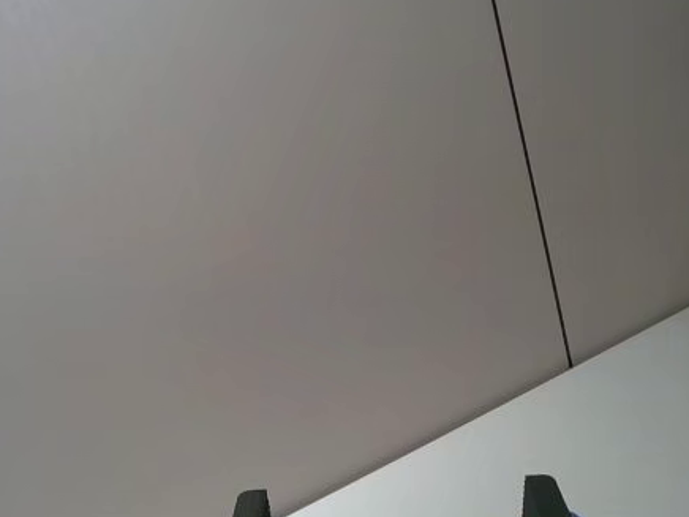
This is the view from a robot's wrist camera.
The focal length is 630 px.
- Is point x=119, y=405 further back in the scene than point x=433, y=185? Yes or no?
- No
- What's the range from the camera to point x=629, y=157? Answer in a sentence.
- The camera is 26 inches from point x=629, y=157.
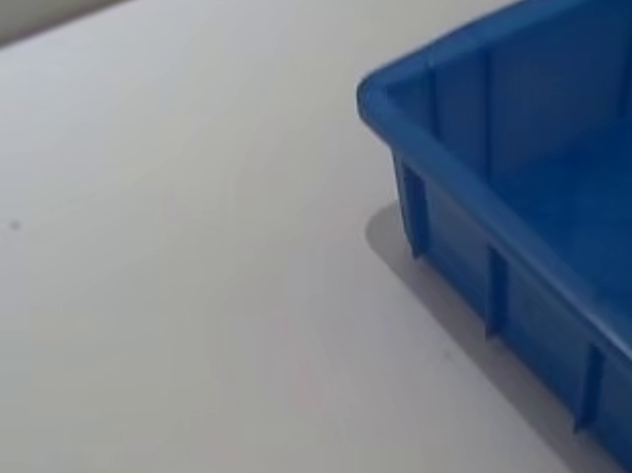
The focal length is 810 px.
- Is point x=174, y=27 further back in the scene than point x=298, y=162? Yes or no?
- Yes
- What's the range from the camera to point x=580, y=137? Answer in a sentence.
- The camera is 13 inches from point x=580, y=137.
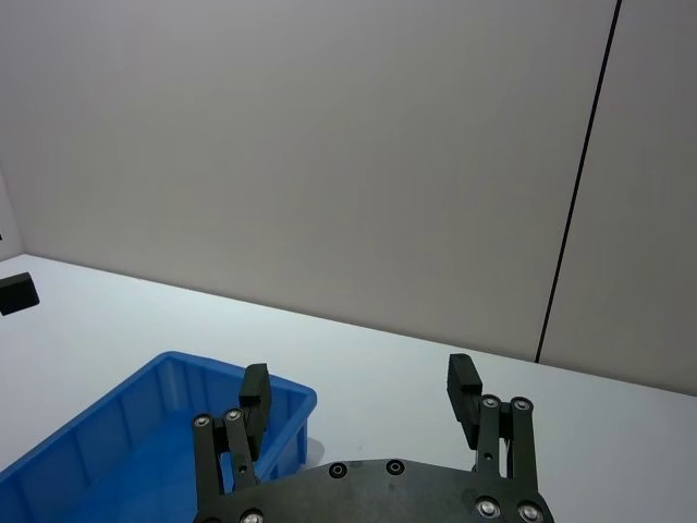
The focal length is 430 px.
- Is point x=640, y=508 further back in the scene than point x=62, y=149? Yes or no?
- No
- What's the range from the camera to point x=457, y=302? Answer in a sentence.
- The camera is 23 inches from point x=457, y=302.
